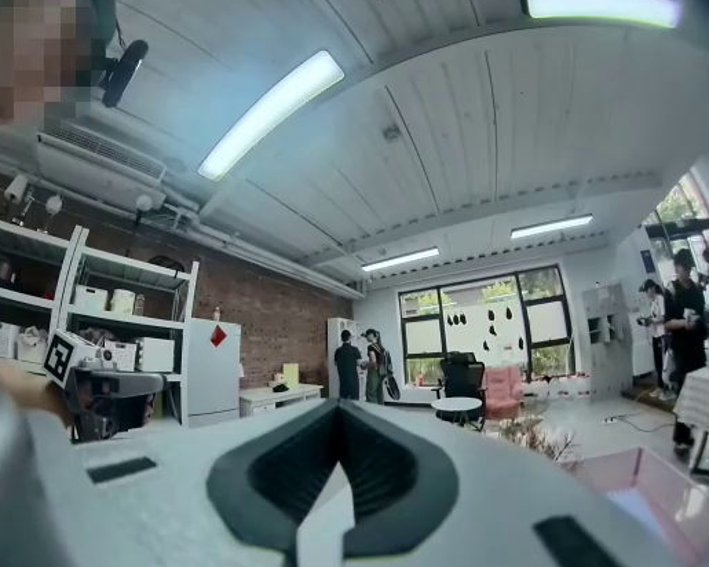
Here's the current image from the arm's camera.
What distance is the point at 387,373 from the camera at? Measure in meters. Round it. The range from the camera to the point at 387,373 is 3.4 metres.
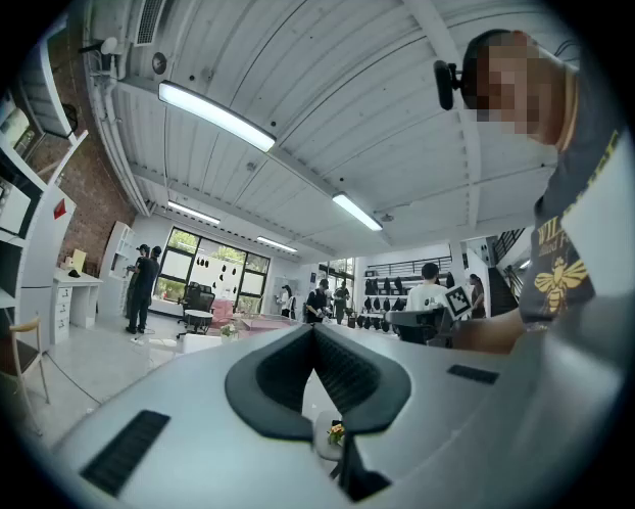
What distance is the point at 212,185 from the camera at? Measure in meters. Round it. The range from the camera to the point at 212,185 is 2.3 metres.
